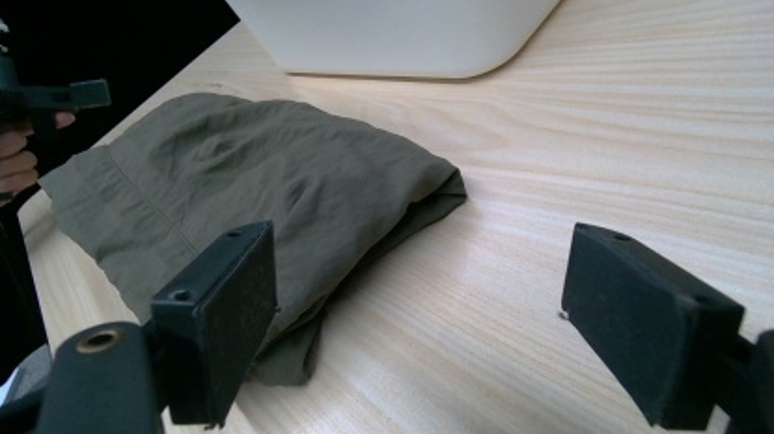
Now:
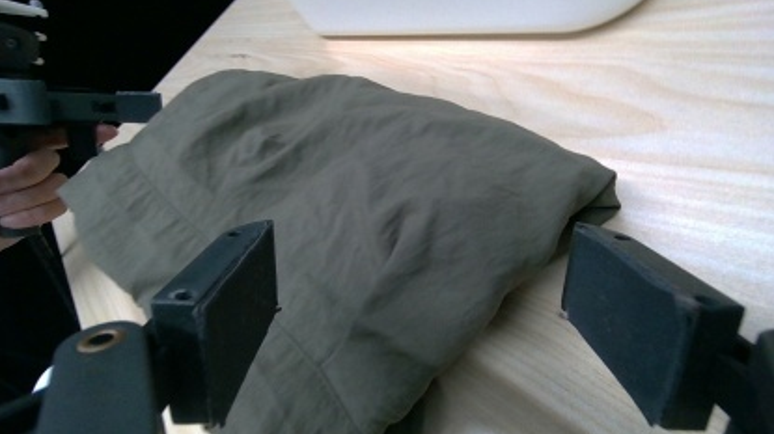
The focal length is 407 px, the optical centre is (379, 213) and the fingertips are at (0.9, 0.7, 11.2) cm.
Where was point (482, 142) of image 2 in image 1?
[371, 145]
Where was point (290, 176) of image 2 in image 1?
[236, 169]
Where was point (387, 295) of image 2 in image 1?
[285, 238]
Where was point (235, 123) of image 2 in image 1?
[199, 131]
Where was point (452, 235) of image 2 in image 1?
[332, 199]
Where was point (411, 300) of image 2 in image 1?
[302, 242]
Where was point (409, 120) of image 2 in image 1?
[325, 129]
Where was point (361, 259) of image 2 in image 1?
[272, 217]
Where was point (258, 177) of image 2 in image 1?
[210, 169]
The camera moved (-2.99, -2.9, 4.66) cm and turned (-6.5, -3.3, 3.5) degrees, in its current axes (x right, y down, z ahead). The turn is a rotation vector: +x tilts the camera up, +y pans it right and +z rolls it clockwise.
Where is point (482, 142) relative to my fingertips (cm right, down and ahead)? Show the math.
Same point in image 1: (371, 145)
Lens distortion: small
Without the rotation = (371, 145) rotated by (6.5, 3.3, -3.5) degrees = (389, 96)
Parallax in x = 389 − 482 = -93 px
Pixels from centre = 389 − 379 = 10 px
Depth = (focal length × move right − pixels from centre × move ahead) / parallax = (407 × (-2.99) − 10 × 4.66) / (-93) = (-1216.93 − 46.6) / (-93) = -1263.53 / (-93) = 13.6 cm
Right of the camera = (x − centre x) × depth / focal length = (482 − 379) × 13.6 / 407 = 3.4 cm
Down from the camera = (y − centre y) × depth / focal length = (142 − 213) × 13.6 / 407 = -2.4 cm
From the fingertips = (right, down, depth) − fingertips = (3.4, -2.4, 13.6) − (0.9, 0.7, 11.2) = (2.5, -3.1, 2.4) cm
Between the fingers? no
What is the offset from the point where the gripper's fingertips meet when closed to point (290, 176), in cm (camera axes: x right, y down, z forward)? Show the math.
Same point in image 1: (236, 169)
Lens distortion: small
Without the rotation = (236, 169) rotated by (6.5, 3.3, -3.5) degrees = (256, 131)
Parallax in y = 131 − 176 = -45 px
Pixels from centre = 131 − 213 = -82 px
Depth = (focal length × move down − pixels from centre × move ahead) / parallax = (407 × (-2.9) − (-82) × 4.66) / (-45) = (-1180.3 − (-382.12)) / (-45) = -798.18 / (-45) = 17.7 cm
Right of the camera = (x − centre x) × depth / focal length = (290 − 379) × 17.7 / 407 = -3.9 cm
Down from the camera = (y − centre y) × depth / focal length = (176 − 213) × 17.7 / 407 = -1.6 cm
From the fingertips = (right, down, depth) − fingertips = (-3.9, -1.6, 17.7) − (0.9, 0.7, 11.2) = (-4.8, -2.3, 6.5) cm
Between the fingers? no
